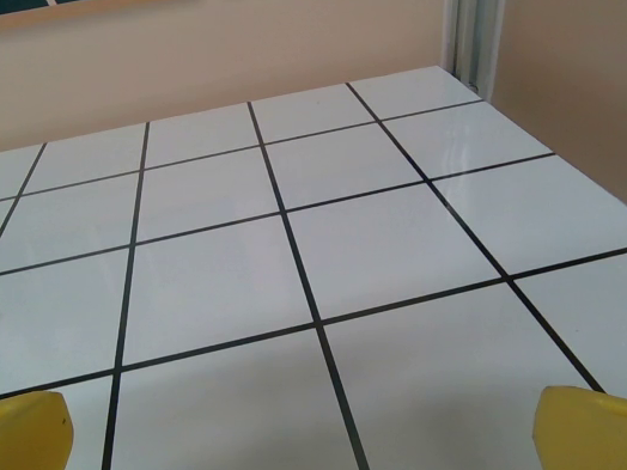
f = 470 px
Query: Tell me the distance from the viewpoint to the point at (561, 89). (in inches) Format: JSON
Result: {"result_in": 15.6}
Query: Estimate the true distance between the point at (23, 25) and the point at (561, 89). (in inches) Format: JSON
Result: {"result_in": 18.0}
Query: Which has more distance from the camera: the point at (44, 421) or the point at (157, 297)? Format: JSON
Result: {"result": "point at (157, 297)"}
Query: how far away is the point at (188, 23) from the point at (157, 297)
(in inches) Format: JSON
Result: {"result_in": 11.2}
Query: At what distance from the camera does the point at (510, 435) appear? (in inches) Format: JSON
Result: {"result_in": 7.1}
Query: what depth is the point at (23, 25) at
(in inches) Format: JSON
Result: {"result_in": 15.5}
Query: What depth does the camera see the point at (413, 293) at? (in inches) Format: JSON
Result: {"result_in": 9.6}
